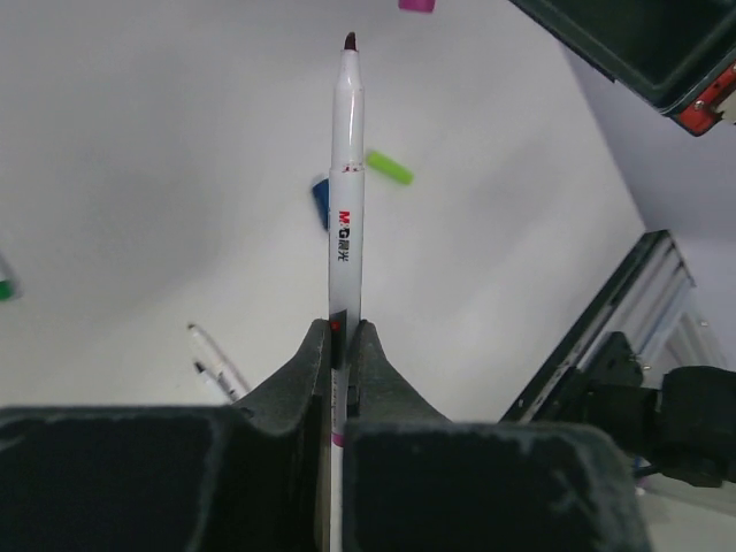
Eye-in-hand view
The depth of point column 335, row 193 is 11.9 centimeters.
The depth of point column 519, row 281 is 42.9 centimeters.
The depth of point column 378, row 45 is 37.4 centimeters.
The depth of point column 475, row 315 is 39.3 centimeters.
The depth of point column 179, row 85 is 28.4 centimeters.
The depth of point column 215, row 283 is 28.1 centimeters.
